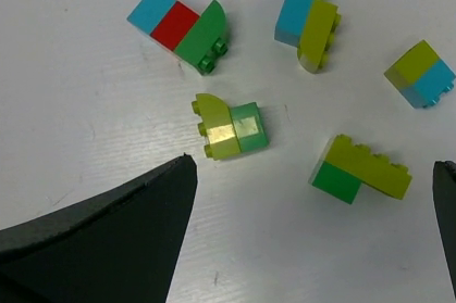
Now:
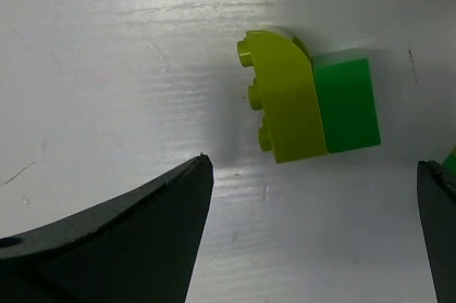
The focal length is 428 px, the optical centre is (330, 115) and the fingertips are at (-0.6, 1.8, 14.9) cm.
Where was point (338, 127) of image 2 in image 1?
[245, 139]
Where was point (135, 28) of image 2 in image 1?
[137, 108]
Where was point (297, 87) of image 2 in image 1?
[222, 122]
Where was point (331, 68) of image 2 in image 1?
[238, 109]
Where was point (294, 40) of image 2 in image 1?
[219, 99]
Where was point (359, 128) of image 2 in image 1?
[256, 138]
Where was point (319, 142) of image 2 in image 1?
[236, 148]
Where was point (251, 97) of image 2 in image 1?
[200, 129]
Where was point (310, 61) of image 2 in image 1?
[228, 108]
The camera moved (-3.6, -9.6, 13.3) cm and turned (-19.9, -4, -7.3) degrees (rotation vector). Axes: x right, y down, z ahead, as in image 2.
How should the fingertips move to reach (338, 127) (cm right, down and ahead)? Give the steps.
Match in image 1: (245, 139)
Lens distortion: small
Corrected for the turn = (245, 139) rotated by (19.9, 4, 7.3) degrees = (280, -22)
Parallax in y = -22 - 127 = -149 px
Pixels from centre = -22 - 115 = -137 px
Depth = (focal length · move down - pixels from centre · move ahead) / parallax = (428 · (-9.6) - (-137) · 13.3) / (-149) = (-4108.8 - (-1822.1)) / (-149) = -2286.7 / (-149) = 15.3 cm
Right of the camera = (x - centre x) · depth / focal length = (338 - 330) · 15.3 / 428 = 0.3 cm
Down from the camera = (y - centre y) · depth / focal length = (127 - 115) · 15.3 / 428 = 0.4 cm
From the fingertips = (right, down, depth) - fingertips = (0.3, 0.4, 15.3) - (-0.6, 1.8, 14.9) = (0.9, -1.4, 0.4) cm
Between the fingers? maybe
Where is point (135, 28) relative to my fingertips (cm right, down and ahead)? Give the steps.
Match in image 1: (137, 108)
Lens distortion: small
Corrected for the turn = (137, 108) rotated by (19.9, 4, 7.3) degrees = (171, -70)
Parallax in y = -70 - 28 = -98 px
Pixels from centre = -70 - 115 = -185 px
Depth = (focal length · move down - pixels from centre · move ahead) / parallax = (428 · (-9.6) - (-185) · 13.3) / (-98) = (-4108.8 - (-2460.5)) / (-98) = -1648.3 / (-98) = 16.8 cm
Right of the camera = (x - centre x) · depth / focal length = (135 - 330) · 16.8 / 428 = -7.7 cm
Down from the camera = (y - centre y) · depth / focal length = (28 - 115) · 16.8 / 428 = -3.4 cm
From the fingertips = (right, down, depth) - fingertips = (-7.7, -3.4, 16.8) - (-0.6, 1.8, 14.9) = (-7.1, -5.2, 1.9) cm
Between the fingers? no
